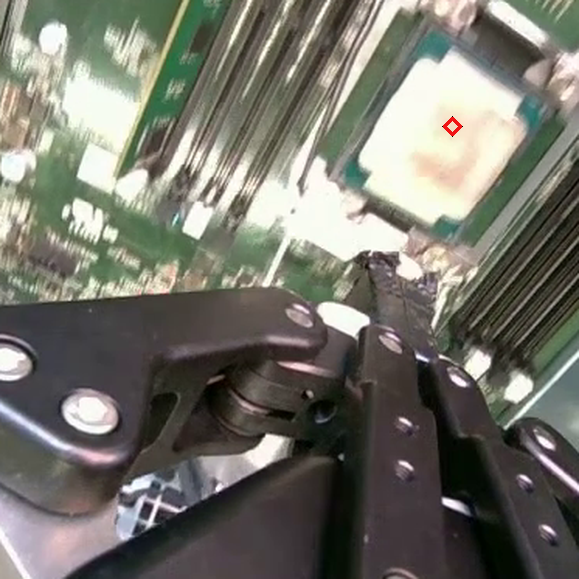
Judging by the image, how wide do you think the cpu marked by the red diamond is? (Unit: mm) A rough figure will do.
43

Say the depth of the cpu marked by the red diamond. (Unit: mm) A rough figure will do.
194

